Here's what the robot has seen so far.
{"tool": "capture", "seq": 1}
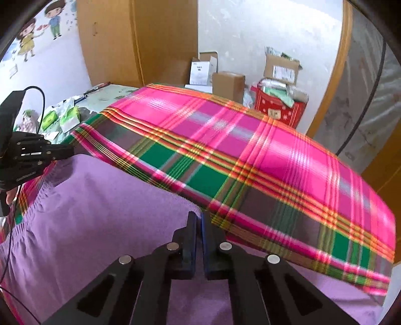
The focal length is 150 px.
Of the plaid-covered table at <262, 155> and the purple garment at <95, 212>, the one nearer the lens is the purple garment.
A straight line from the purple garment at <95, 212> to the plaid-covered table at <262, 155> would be 22.7 cm long.
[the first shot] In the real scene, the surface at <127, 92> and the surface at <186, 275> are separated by 81.2 cm, point to point.
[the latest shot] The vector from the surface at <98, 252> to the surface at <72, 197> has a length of 8.9 cm.
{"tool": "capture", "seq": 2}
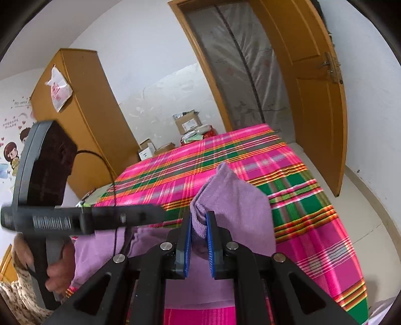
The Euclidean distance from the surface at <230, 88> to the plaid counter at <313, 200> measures 159.4 cm.
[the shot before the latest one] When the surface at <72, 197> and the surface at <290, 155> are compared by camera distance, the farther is the surface at <290, 155>.
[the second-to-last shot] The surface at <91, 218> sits 13.7 cm from the camera.
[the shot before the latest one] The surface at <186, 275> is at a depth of 6.5 cm.
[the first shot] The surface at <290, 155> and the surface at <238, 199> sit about 11.8 cm from each other.
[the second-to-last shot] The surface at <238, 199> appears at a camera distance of 16.4 cm.
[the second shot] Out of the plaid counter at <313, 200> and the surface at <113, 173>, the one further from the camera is the surface at <113, 173>.
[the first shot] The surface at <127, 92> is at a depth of 62.7 cm.
